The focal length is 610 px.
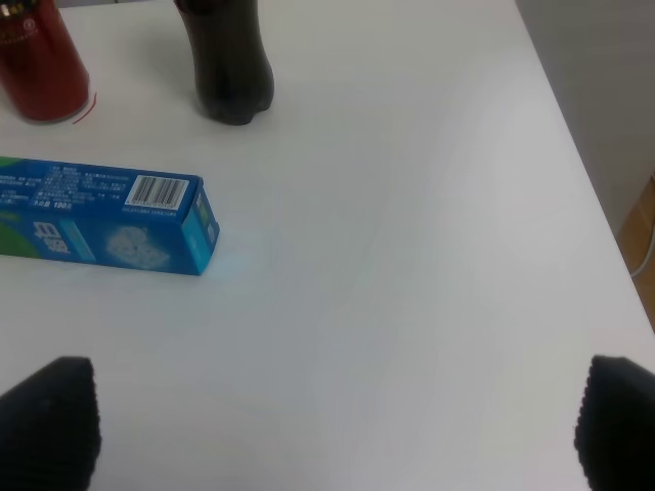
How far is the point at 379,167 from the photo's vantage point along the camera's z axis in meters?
0.48

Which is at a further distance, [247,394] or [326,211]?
[326,211]

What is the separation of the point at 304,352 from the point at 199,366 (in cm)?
6.6

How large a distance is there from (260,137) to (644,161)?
0.79m

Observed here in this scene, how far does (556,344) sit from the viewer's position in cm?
38.4

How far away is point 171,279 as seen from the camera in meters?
0.42

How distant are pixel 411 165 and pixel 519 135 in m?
0.09

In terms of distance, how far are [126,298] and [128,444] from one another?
0.10 m

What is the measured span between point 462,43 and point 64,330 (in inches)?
16.31

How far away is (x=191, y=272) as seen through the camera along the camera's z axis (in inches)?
16.67

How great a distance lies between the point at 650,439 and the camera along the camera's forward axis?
90 mm

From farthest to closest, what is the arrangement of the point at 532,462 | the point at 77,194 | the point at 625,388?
the point at 77,194 → the point at 532,462 → the point at 625,388

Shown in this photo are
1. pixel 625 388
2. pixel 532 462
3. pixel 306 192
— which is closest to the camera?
pixel 625 388

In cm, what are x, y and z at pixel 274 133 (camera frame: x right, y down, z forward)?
(-4.2, -9.5, 50.7)

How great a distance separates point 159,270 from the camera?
1.402 feet

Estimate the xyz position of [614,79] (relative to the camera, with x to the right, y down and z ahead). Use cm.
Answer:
(41.2, -24.2, 88.8)

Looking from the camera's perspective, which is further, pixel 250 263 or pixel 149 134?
pixel 149 134

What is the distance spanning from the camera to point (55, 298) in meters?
0.42

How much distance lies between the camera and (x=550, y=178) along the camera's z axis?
46.6cm

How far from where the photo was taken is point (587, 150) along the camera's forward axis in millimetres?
1009

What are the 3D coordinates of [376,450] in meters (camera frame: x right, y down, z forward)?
(0.029, 0.113, 0.349)

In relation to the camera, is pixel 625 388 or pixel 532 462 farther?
pixel 532 462

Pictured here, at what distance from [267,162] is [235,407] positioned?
20.3 cm
